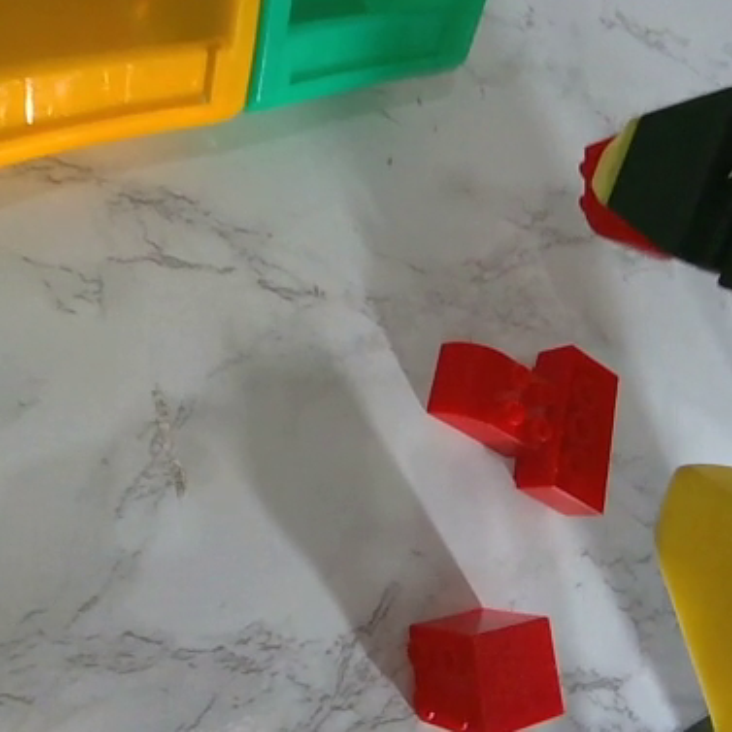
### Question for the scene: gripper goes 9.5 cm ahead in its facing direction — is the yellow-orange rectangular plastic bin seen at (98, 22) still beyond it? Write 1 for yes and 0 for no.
1

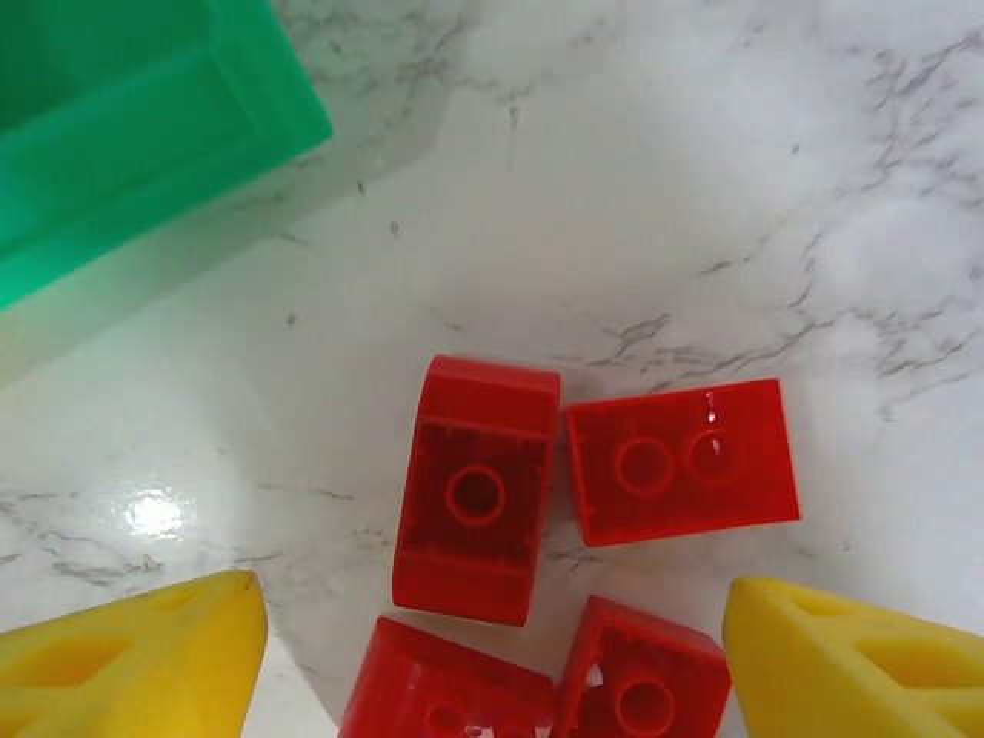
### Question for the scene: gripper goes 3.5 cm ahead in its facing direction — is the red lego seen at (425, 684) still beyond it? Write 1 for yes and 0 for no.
0

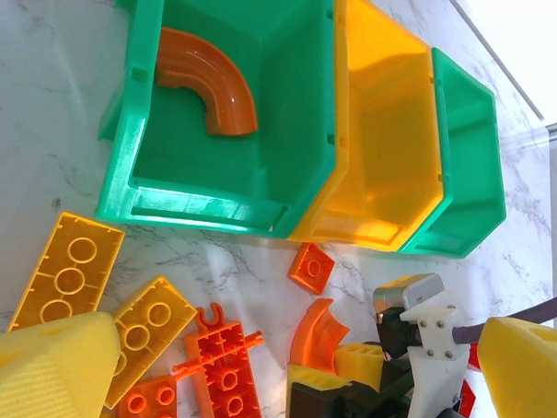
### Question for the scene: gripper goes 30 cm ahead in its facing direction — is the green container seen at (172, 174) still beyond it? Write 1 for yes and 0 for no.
0

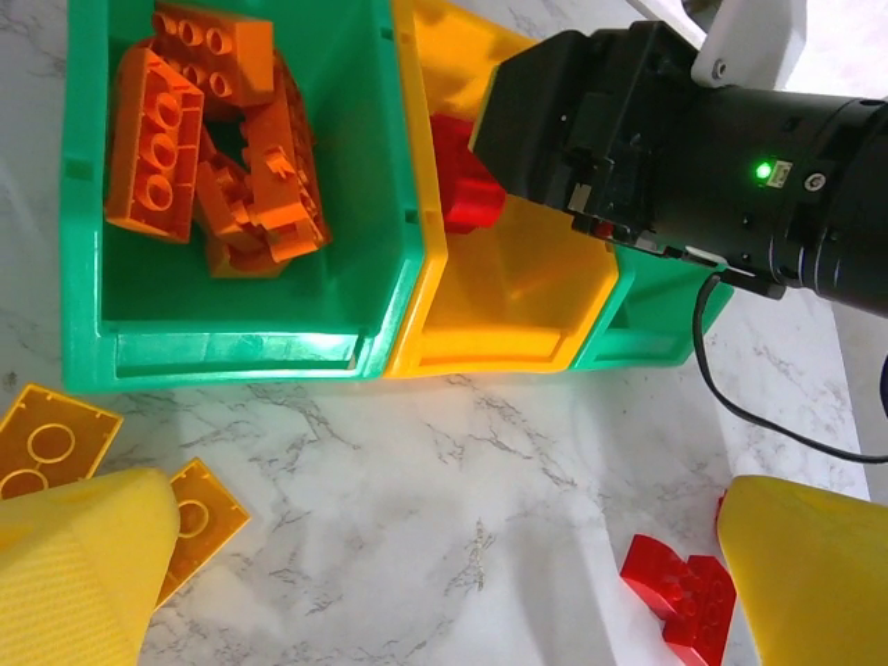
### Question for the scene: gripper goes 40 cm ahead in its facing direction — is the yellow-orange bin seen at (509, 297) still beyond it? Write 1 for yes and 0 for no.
0

